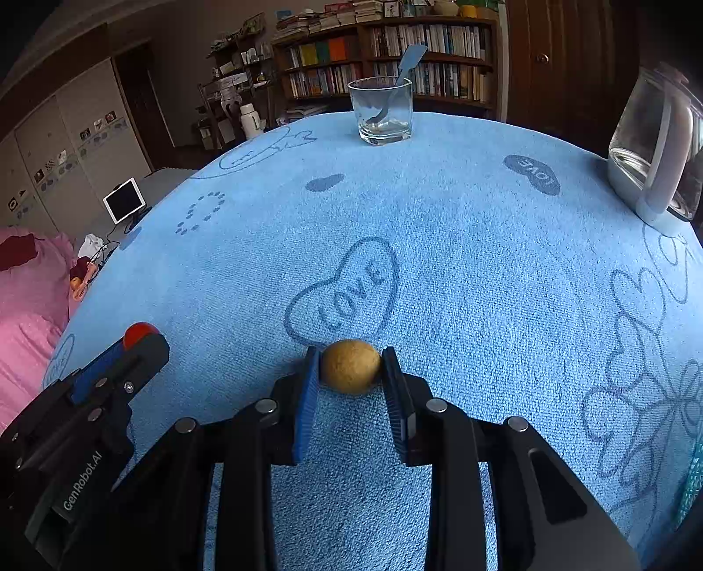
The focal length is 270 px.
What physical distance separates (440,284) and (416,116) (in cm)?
30.9

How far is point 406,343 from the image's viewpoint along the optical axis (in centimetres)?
13.1

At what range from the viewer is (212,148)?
273.1cm

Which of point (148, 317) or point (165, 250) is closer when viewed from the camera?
point (148, 317)

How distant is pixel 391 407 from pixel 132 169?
12.577ft

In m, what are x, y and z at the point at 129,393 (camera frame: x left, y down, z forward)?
(0.094, 0.046, 0.081)

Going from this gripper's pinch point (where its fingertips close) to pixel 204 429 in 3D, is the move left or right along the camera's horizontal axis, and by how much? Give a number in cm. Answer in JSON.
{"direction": "left", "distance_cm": 4.6}

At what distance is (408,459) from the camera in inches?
2.57

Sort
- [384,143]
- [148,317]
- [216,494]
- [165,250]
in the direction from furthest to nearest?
1. [384,143]
2. [165,250]
3. [148,317]
4. [216,494]

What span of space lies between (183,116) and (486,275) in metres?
4.557

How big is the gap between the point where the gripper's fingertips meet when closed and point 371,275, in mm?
55

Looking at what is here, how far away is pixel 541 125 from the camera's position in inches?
42.40

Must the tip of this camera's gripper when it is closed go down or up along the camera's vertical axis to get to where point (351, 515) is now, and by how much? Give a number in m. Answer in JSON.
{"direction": "down", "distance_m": 0.059}

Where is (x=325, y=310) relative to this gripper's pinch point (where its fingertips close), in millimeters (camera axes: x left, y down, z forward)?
(14, -24, 20)

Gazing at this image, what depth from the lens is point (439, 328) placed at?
5.23 inches

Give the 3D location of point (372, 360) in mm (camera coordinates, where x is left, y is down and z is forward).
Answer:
(-10, 31, 111)

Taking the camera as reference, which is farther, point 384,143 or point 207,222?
point 384,143

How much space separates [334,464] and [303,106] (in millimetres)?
2343

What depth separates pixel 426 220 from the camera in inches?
7.10

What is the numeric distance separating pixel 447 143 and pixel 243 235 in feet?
0.788

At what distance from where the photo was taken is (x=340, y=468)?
98 mm

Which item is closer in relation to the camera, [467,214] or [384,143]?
[467,214]

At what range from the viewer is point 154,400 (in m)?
0.125

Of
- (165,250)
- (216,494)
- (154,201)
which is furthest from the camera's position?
(154,201)

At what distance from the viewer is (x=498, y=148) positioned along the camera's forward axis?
0.246 m

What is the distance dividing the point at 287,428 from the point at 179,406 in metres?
0.097

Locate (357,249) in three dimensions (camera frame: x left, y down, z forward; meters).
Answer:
(-0.006, -0.025, 0.174)
